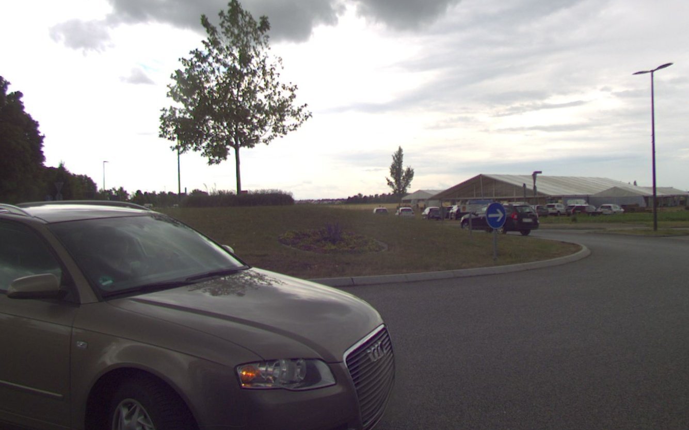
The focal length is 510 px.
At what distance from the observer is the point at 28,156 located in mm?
46587

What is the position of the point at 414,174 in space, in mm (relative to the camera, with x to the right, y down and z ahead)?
(5224, -3025, 39023)

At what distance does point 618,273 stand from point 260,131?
550 inches

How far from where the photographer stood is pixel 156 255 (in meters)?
3.69

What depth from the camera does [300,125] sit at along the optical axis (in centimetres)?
1963

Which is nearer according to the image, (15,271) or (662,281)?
(15,271)

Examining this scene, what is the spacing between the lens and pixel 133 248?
4212 mm

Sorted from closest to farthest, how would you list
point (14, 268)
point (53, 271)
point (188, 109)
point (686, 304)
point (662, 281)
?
1. point (14, 268)
2. point (53, 271)
3. point (686, 304)
4. point (662, 281)
5. point (188, 109)

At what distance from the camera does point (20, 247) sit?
3353 mm

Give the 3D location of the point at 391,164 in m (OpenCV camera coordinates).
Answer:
(3.59, -3.75, 39.34)

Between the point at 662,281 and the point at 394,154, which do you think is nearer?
the point at 662,281

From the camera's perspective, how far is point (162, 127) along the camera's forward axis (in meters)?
18.3

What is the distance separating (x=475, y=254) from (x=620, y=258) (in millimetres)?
4011

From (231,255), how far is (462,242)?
1096 centimetres

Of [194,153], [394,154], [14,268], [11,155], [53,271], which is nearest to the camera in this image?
[14,268]

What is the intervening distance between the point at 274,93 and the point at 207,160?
374 cm

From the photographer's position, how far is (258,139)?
21480 mm

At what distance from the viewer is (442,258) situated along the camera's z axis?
11725mm

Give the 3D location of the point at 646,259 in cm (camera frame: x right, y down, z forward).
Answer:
(753, 107, 1323)

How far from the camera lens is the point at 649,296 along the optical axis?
25.7ft

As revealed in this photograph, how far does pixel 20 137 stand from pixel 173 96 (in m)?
35.2

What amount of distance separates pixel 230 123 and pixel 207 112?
402 centimetres

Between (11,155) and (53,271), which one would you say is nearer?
(53,271)
